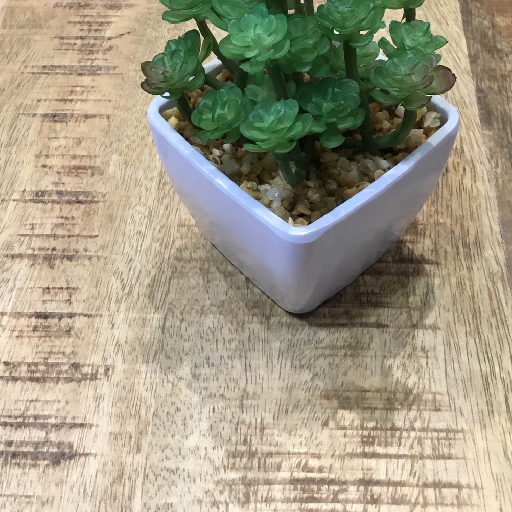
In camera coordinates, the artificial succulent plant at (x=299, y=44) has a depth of 0.314m.
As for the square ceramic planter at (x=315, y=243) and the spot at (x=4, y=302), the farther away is the spot at (x=4, y=302).
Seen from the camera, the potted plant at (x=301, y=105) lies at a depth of 0.325m.
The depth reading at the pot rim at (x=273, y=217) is 0.331m.
